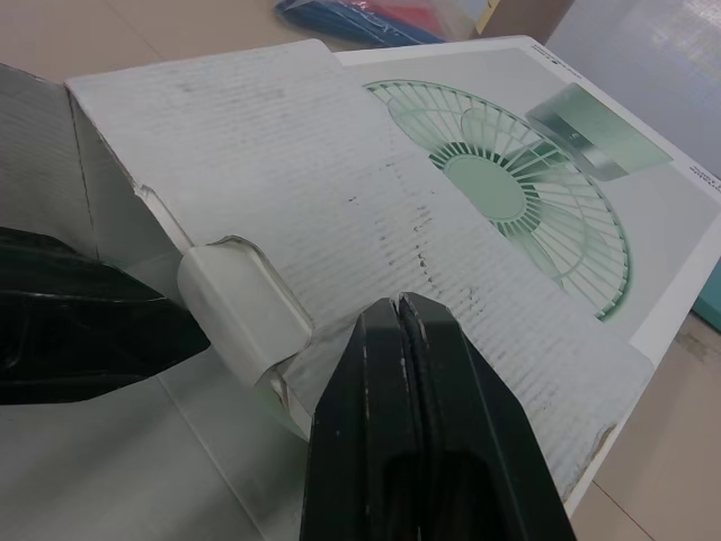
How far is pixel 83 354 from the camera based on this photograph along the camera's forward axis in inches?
3.34

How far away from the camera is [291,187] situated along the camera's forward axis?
0.113m

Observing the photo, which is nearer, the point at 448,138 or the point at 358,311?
the point at 358,311

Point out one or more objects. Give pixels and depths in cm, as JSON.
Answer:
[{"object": "fan box", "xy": [506, 193], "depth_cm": 14.2}]

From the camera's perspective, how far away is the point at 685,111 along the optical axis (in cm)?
50.9

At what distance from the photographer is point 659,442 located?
21.4 centimetres

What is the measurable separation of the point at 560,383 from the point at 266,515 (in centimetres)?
9.6

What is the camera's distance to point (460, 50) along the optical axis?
0.196 meters

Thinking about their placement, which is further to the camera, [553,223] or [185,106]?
[553,223]

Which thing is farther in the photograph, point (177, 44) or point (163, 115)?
point (177, 44)

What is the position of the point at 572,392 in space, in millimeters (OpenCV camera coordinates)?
(51, 29, 104)

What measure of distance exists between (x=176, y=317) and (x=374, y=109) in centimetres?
9.1

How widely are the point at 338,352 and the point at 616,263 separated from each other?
10.1 centimetres

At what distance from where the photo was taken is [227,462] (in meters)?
0.141

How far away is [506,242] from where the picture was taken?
0.420 ft

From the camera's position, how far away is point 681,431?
0.224m

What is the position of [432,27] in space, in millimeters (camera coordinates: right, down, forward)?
(62, -206, 365)

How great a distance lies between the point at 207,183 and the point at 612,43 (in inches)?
23.53
